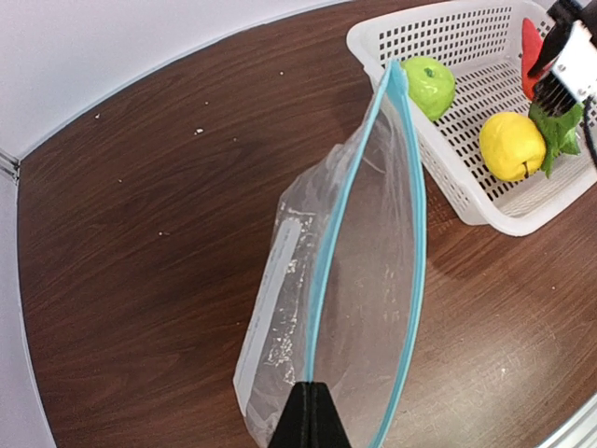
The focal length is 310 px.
Depth reading at the point at (x=242, y=268) (centimeters)? Round it.
Answer:
~32 centimetres
Depth reading at the point at (x=81, y=371) (centimeters)? Round it.
Answer:
~29 centimetres
Depth reading at the point at (x=451, y=355) (centimeters)? Round it.
Answer:
~28 centimetres
Depth reading at the point at (x=448, y=160) (centimeters)? Round it.
Answer:
~23 centimetres
